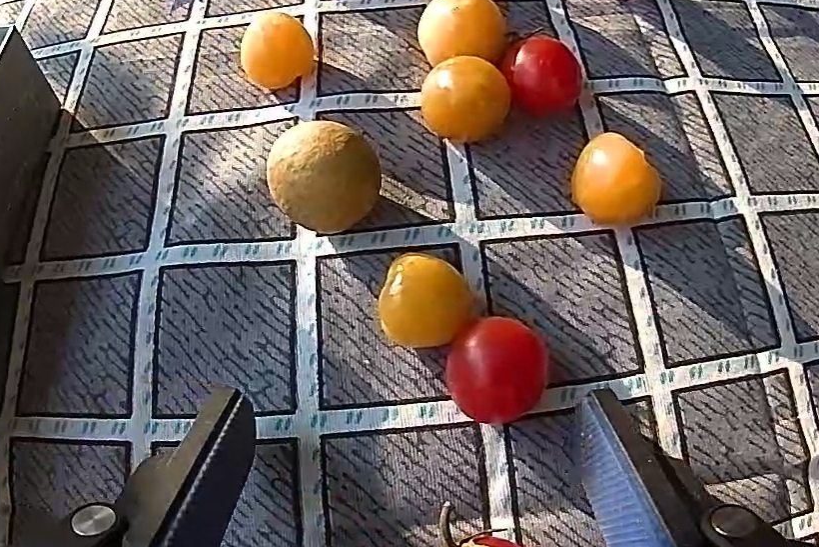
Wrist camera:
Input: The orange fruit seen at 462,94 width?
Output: 0.9 in
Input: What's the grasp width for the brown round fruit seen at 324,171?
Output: 1.0 in
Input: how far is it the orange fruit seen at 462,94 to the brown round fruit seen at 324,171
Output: 1.6 in
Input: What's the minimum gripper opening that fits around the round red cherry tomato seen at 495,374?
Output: 0.8 in
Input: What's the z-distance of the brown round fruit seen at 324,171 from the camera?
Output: 5.2 in
